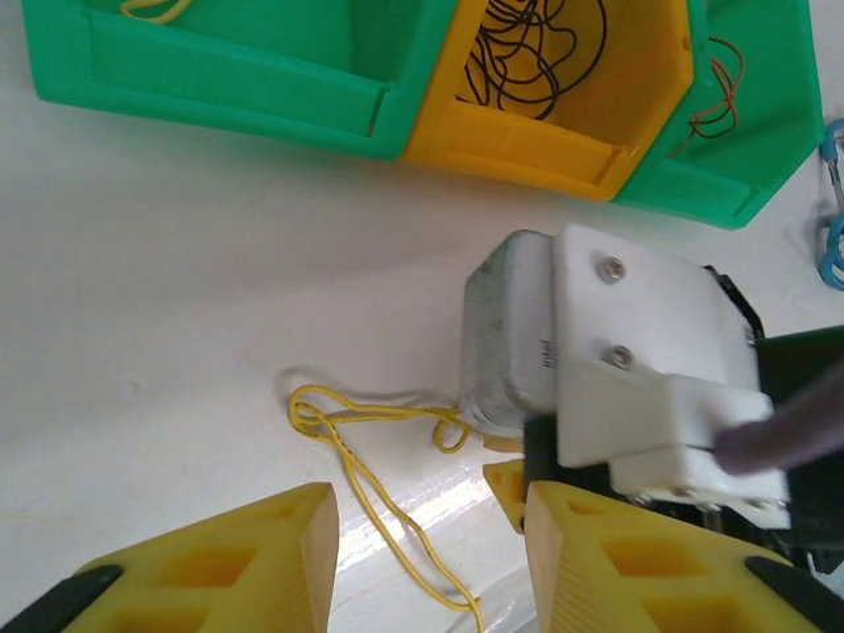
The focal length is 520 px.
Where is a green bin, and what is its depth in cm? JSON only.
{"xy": [326, 73], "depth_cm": 17.9}
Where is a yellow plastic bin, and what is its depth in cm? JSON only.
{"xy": [582, 152], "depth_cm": 23.9}
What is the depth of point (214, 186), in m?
0.201
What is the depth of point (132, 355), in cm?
18.1
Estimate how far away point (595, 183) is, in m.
0.255
